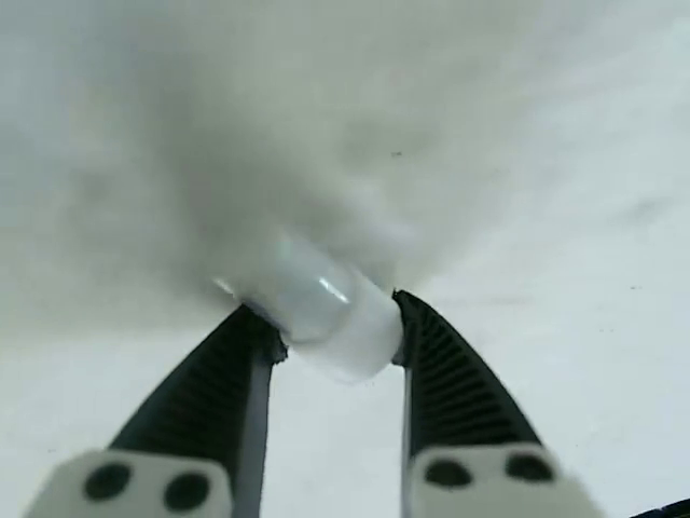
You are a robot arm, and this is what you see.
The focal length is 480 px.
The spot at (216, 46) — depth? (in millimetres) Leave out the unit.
96
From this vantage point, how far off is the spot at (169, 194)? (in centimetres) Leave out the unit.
11.1
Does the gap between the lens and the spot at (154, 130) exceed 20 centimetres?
no
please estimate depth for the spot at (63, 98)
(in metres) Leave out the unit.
0.094
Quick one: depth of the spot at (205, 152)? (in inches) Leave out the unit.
4.2
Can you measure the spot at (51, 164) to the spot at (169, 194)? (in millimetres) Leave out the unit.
24
